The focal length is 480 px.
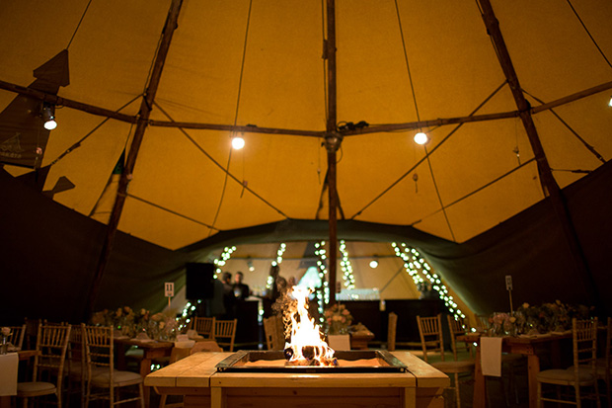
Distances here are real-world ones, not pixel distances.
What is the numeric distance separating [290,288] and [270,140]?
364 cm

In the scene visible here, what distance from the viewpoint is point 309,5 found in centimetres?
548

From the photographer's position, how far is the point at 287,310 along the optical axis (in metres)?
3.49

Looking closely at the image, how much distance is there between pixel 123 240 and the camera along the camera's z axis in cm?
679

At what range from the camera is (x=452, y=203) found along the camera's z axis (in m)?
7.14

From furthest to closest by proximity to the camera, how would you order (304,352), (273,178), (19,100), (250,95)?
(273,178) > (250,95) > (19,100) > (304,352)

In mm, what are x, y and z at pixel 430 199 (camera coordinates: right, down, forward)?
(1900, -75, 7324)

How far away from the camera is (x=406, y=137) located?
21.9 feet

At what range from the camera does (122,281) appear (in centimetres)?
696

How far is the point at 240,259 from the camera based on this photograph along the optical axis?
11.9 m

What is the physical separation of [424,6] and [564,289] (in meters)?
3.97

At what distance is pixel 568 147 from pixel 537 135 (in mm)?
372

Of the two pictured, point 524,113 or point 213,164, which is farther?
point 213,164

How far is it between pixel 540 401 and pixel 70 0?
19.1ft

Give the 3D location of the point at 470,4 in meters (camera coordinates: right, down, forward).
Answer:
(1.77, -2.15, 5.18)

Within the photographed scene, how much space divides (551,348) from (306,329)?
12.3 ft

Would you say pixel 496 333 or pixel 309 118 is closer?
pixel 496 333

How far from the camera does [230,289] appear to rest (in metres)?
9.19

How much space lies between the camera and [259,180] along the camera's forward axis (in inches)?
292

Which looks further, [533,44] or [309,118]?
[309,118]

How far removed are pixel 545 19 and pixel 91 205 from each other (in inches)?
224

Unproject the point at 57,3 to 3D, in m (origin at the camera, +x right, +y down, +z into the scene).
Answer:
(-2.36, -1.90, 4.57)

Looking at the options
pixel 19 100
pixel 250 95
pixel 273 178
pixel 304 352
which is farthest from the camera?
pixel 273 178
